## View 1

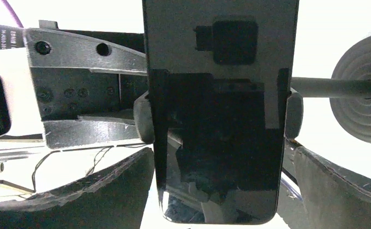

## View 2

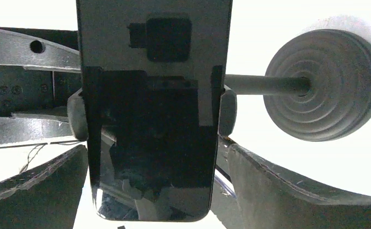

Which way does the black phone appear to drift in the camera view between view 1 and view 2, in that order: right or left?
Left.
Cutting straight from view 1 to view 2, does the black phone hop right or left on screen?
Left.
